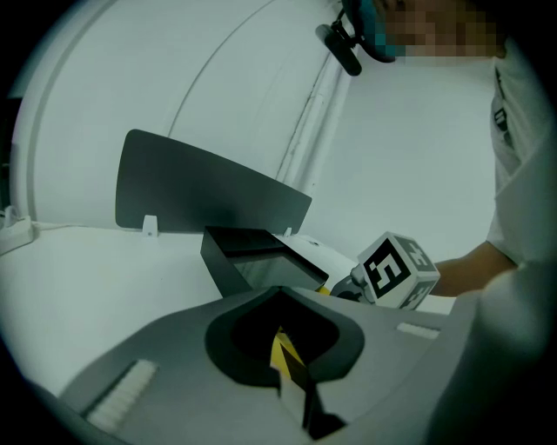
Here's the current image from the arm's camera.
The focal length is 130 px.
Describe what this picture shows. A wide-angle view from a gripper shows a white surface with a dark open box, a dark panel standing behind it, and a person at the right near a white cube with black marker patterns.
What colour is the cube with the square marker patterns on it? The cube is white with black markings.
Estimate, in the real 3D scene, the distance from pixel (x=279, y=200) to pixel (x=325, y=135). (in inches) Reply in plain English. Measured point to point, pixel (x=279, y=200) and pixel (x=325, y=135) are 22.4 inches apart.
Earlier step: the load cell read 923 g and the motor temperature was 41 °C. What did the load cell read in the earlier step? The load cell read 923 g.
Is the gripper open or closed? It looks closed.
Between pixel (x=316, y=289) and pixel (x=203, y=133), how far is it (inches)? Reply in plain English. The distance separating pixel (x=203, y=133) and pixel (x=316, y=289) is roughly 22.2 inches.
how far is the dark upright panel seen at (x=209, y=193) from pixel (x=317, y=217) in real life
(in inches) Reply in plain English. Going straight from pixel (x=317, y=217) to the dark upright panel seen at (x=209, y=193) covers 30.0 inches.
Camera-to-dark upright panel seen at (x=209, y=193) range (inches)? Reply in plain English. The depth of the dark upright panel seen at (x=209, y=193) is 13.9 inches.
